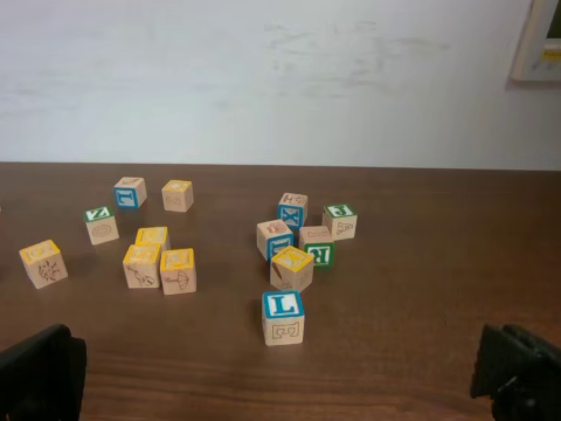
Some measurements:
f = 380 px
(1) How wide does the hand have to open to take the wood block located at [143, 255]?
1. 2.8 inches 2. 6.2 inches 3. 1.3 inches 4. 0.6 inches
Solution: 3
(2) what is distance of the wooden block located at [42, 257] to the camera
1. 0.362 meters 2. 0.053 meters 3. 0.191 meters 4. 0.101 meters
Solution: 1
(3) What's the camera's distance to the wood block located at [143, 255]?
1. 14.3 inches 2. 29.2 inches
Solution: 1
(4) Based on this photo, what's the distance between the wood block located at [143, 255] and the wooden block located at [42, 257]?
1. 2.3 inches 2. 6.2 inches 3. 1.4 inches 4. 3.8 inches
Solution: 4
